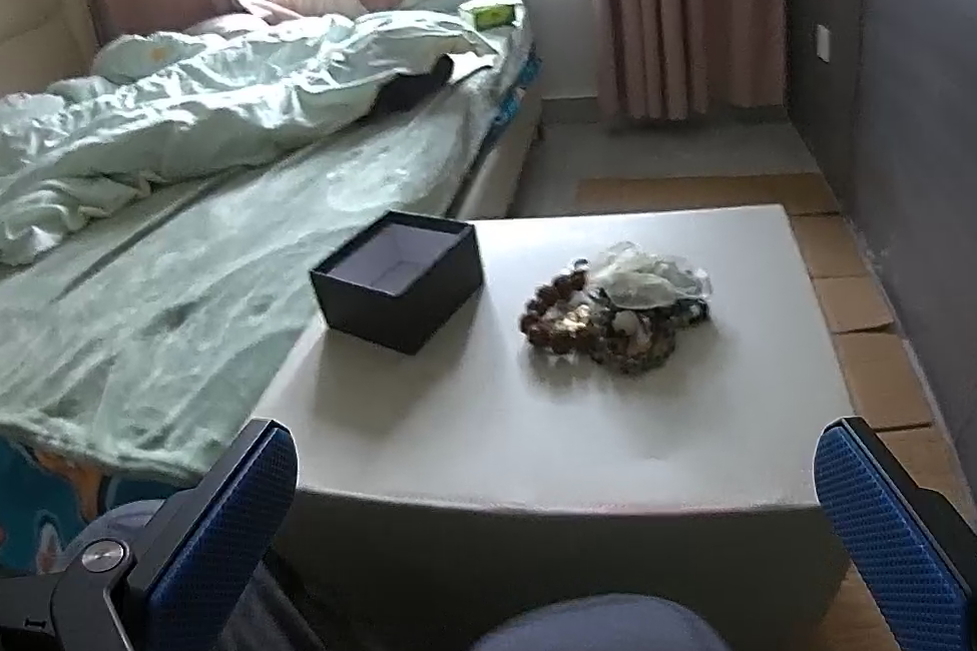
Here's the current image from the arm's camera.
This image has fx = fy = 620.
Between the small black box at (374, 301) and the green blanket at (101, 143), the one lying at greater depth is the green blanket.
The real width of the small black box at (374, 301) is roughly 15cm.
